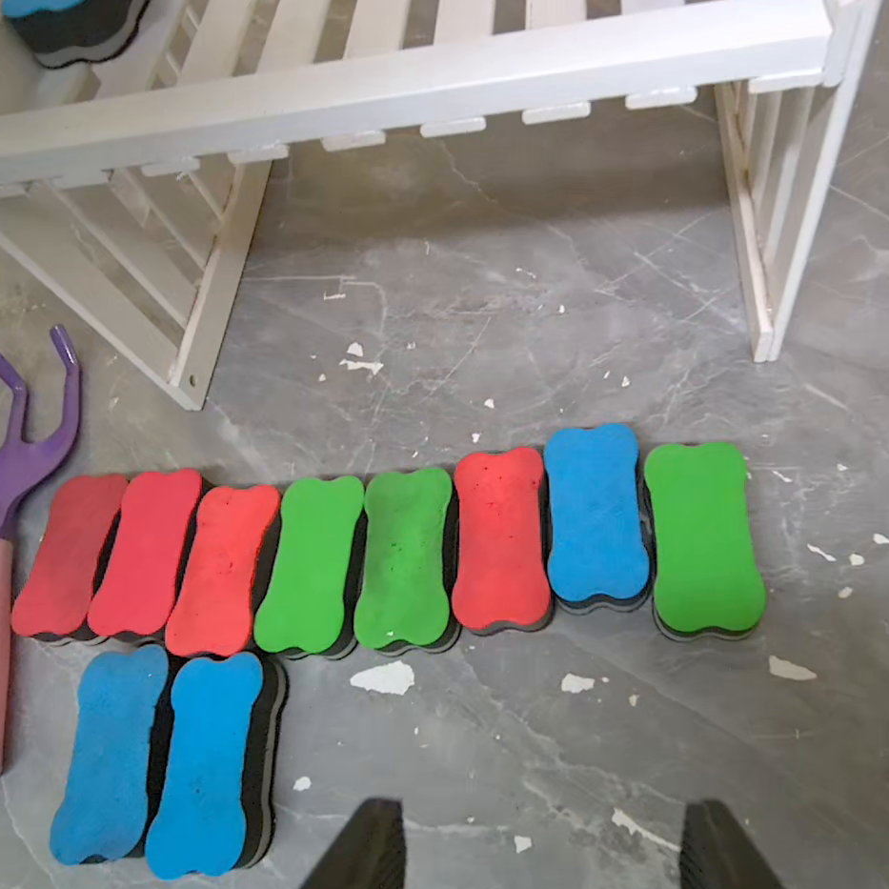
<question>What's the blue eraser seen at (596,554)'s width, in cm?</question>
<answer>Approx. 3.5cm.</answer>
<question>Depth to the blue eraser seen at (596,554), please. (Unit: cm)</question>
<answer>Approx. 24.7cm.</answer>
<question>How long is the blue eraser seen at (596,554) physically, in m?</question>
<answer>Approx. 0.068m.</answer>
